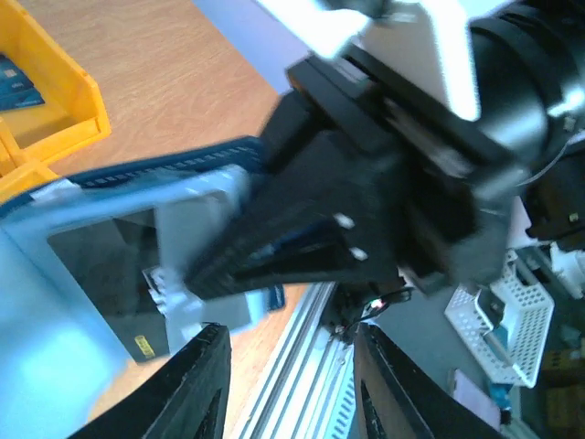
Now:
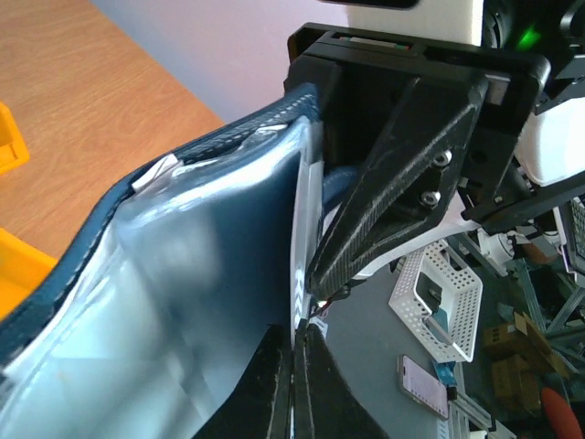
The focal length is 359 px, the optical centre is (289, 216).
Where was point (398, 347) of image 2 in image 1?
[452, 359]
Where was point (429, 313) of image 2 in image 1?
[489, 328]
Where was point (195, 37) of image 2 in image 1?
[271, 21]
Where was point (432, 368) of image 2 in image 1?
[486, 387]
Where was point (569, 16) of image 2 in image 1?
out of view
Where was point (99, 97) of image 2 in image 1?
[176, 77]
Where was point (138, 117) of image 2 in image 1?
[210, 99]
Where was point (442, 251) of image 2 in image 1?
[510, 263]
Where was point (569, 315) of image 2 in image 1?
out of view
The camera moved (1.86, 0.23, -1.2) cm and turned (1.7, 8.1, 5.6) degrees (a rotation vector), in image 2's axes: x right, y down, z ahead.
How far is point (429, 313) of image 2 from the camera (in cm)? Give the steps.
Match in image 1: (489, 328)
Lens distortion: small
Without the rotation = (489, 328) rotated by (-1.7, -8.1, -5.6) degrees = (438, 315)
Disparity in x = 438 - 429 = 9 px, too small to triangulate
Depth ~ 77.3 cm
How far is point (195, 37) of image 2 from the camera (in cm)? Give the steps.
Match in image 1: (271, 21)
Lens distortion: small
Without the rotation = (271, 21) rotated by (-1.7, -8.1, -5.6) degrees = (201, 36)
Disparity in x = 201 - 195 = 6 px, too small to triangulate
Depth ~ 70.8 cm
